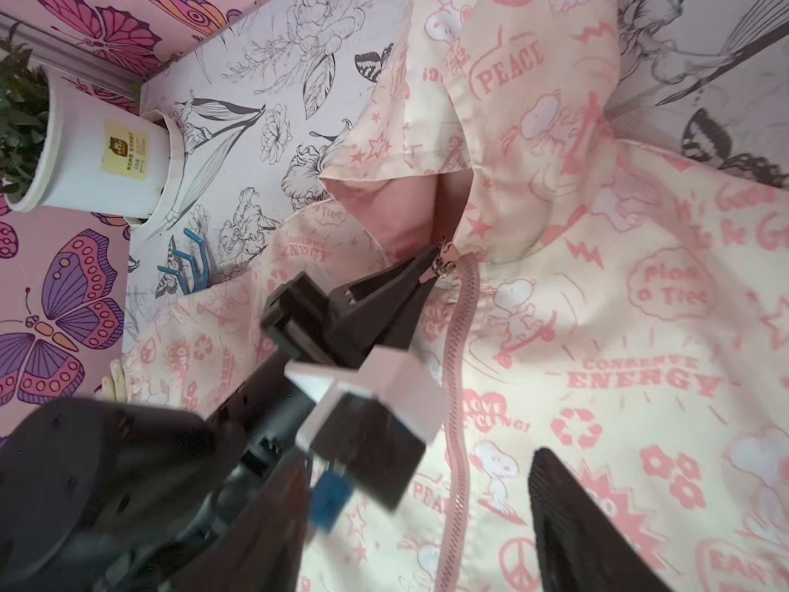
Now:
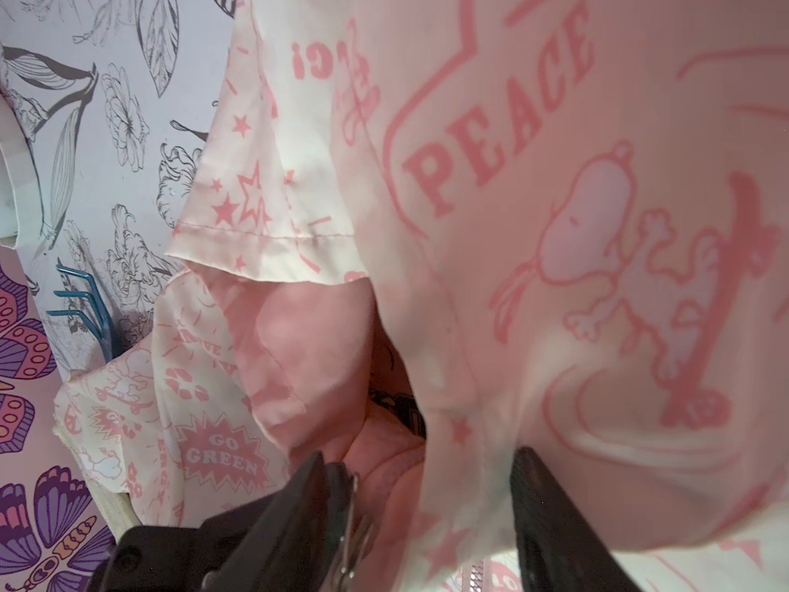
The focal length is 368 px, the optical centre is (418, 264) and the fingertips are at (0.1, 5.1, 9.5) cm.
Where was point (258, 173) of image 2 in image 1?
[383, 134]
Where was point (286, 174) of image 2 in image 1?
[405, 124]
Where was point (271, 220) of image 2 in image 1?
[391, 146]
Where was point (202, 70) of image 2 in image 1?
[341, 104]
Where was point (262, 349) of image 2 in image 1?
[378, 213]
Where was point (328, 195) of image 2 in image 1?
[424, 133]
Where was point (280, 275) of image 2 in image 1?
[390, 175]
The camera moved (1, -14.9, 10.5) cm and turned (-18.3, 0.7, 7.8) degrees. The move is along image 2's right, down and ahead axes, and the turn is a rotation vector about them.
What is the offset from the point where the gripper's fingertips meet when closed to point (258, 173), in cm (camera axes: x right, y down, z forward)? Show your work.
Match in image 1: (383, 134)
Lens distortion: small, but non-square pixels can throw off triangulation
Depth by eye ≈ 13.8 cm
Right of the camera ≈ -6.0 cm
Down from the camera ≈ -3.2 cm
From the fingertips = (right, down, depth) - fingertips = (-6.0, -3.2, 13.8) - (0.1, 5.1, 9.5) = (-6.1, -8.3, 4.3) cm
If I closed now, would that point be between the fingertips? no
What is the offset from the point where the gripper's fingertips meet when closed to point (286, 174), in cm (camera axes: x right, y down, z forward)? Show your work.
Match in image 1: (405, 124)
Lens distortion: small, but non-square pixels can throw off triangulation
Depth by eye ≈ 12.3 cm
Right of the camera ≈ -4.4 cm
Down from the camera ≈ -2.8 cm
From the fingertips = (right, down, depth) - fingertips = (-4.4, -2.8, 12.3) - (0.1, 5.1, 9.5) = (-4.5, -7.9, 2.8) cm
If I closed now, would that point be between the fingertips? no
